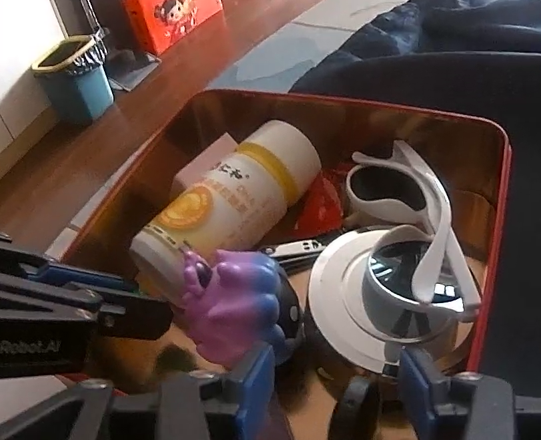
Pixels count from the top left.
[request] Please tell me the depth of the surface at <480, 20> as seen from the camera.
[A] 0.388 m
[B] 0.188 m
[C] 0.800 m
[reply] [A]
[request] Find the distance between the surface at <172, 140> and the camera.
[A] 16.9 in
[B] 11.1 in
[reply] [B]
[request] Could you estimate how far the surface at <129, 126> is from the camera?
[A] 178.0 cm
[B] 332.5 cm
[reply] [A]
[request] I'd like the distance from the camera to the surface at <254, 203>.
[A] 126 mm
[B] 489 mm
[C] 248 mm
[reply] [C]
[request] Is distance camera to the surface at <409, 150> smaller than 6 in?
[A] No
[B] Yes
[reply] [A]
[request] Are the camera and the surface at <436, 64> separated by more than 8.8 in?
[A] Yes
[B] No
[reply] [A]
